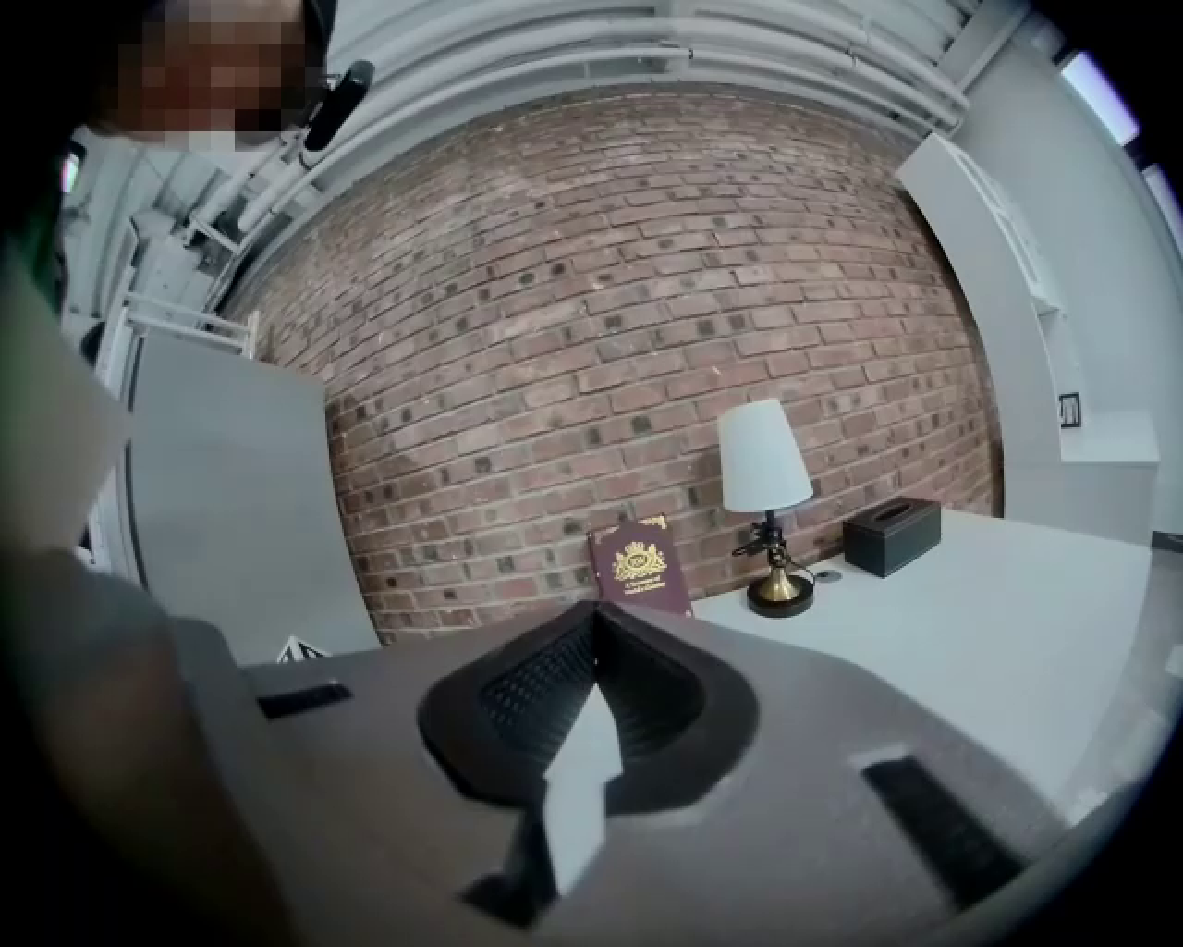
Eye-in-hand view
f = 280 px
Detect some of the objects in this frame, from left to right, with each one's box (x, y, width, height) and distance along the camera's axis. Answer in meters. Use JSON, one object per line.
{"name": "maroon book", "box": [588, 516, 105, 100], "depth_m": 0.501}
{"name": "white table lamp", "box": [719, 400, 94, 218], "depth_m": 0.403}

